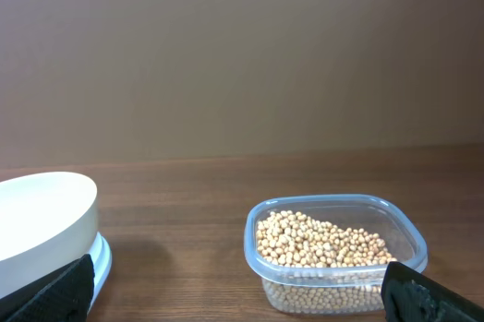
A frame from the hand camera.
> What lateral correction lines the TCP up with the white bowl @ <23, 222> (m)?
0.265 m left.
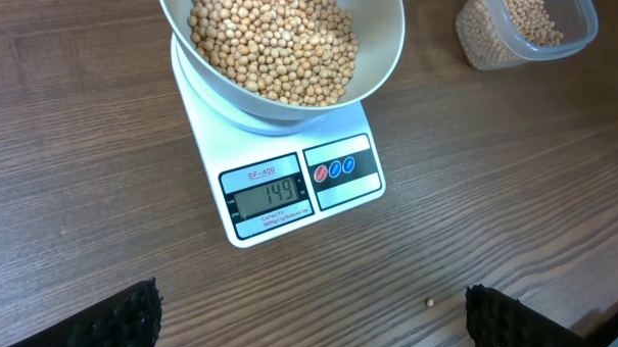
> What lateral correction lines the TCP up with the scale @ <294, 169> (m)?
0.023 m left.
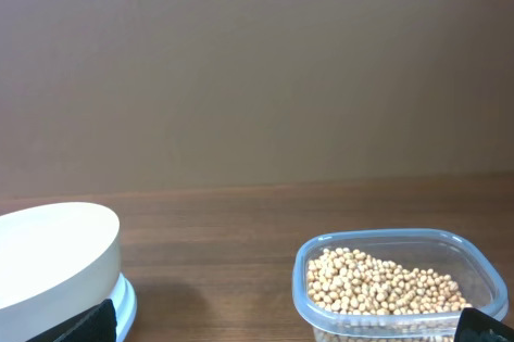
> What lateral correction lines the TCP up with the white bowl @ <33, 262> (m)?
0.265 m left.
